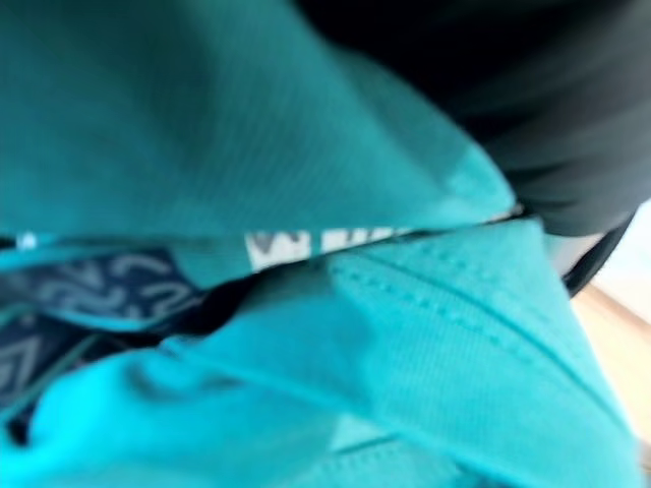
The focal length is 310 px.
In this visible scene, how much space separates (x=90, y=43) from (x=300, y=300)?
5.0 cm

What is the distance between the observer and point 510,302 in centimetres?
6.5

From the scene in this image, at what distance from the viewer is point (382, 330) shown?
6.0cm

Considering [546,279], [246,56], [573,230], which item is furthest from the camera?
[573,230]

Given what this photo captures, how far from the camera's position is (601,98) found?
0.189 feet

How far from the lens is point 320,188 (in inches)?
2.14

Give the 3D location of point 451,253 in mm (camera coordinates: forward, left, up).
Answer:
(66, -25, 0)

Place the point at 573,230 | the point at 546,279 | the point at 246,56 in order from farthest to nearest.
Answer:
the point at 573,230 → the point at 546,279 → the point at 246,56

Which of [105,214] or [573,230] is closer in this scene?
[105,214]

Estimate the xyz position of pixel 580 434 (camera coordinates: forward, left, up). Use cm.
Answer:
(6.5, -5.2, -3.9)

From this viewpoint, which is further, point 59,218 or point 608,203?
point 608,203

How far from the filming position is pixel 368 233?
63mm

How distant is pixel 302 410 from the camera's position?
0.184ft

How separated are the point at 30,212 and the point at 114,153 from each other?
0.053 feet

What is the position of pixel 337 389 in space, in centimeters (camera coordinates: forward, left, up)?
(5.5, -0.1, -2.5)

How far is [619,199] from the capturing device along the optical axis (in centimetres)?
8.5

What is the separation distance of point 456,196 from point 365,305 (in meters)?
0.029

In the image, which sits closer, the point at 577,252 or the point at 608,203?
the point at 608,203

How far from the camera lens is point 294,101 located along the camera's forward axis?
0.048 metres

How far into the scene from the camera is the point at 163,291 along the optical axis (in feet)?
0.185

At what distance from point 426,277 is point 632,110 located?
0.170 feet

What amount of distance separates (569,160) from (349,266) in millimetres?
55
